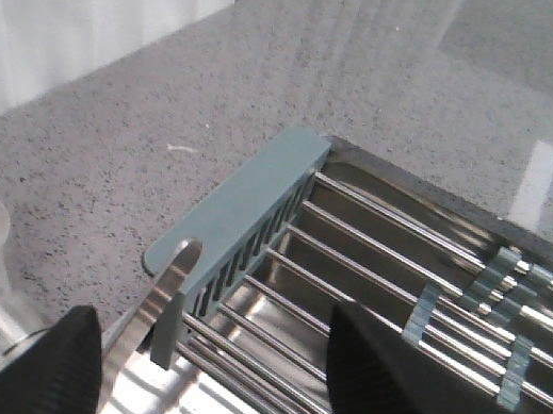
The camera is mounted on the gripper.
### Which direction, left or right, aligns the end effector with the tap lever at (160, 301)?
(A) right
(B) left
(B) left

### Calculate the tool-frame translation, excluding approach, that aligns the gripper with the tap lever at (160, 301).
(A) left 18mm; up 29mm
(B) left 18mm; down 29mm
(B) left 18mm; down 29mm

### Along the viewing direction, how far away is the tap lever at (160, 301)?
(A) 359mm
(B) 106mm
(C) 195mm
(C) 195mm

